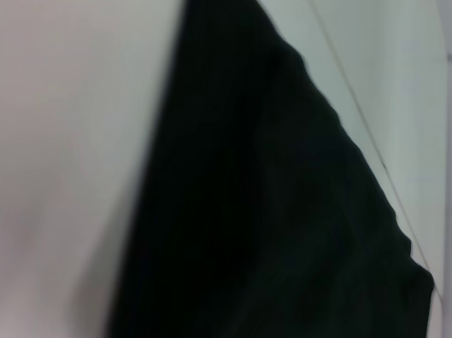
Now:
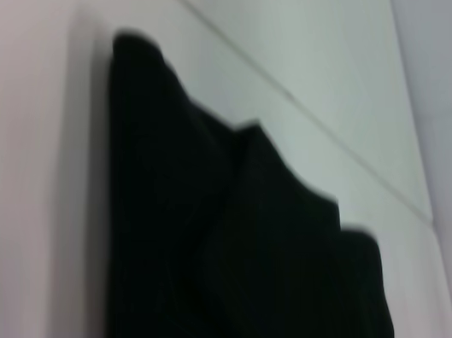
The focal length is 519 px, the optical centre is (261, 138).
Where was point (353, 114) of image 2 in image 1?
[413, 193]
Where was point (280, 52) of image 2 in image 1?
[386, 135]
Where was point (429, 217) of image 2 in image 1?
[440, 293]
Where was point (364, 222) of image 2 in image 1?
hidden
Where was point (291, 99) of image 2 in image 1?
[386, 170]
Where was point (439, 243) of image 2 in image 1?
[443, 318]
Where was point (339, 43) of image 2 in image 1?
[414, 135]
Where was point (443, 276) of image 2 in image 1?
out of view
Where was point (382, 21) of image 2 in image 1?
[440, 124]
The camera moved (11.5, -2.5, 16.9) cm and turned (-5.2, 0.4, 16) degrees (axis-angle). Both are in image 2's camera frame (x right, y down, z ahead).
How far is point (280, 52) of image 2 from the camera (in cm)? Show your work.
Same point in image 1: (386, 135)
Lens distortion: small
Corrected for the turn = (386, 135) rotated by (5.2, -0.4, -16) degrees = (371, 54)
Shift in x = 371 - 280 = 91 px
Pixels from centre = 371 - 261 = 110 px
Depth = (focal length * move right - pixels from centre * move ahead) / shift = (519 * 11.5 - 110 * 16.9) / 91 = (5968.5 - 1859) / 91 = 4109.5 / 91 = 45.2 cm
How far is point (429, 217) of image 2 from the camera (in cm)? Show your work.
Same point in image 1: (440, 293)
Lens distortion: small
Corrected for the turn = (440, 293) rotated by (5.2, -0.4, -16) degrees = (461, 190)
Shift in x = 461 - 429 = 32 px
Pixels from centre = 461 - 261 = 200 px
Depth = (focal length * move right - pixels from centre * move ahead) / shift = (519 * 11.5 - 200 * 16.9) / 32 = (5968.5 - 3380) / 32 = 2588.5 / 32 = 80.9 cm
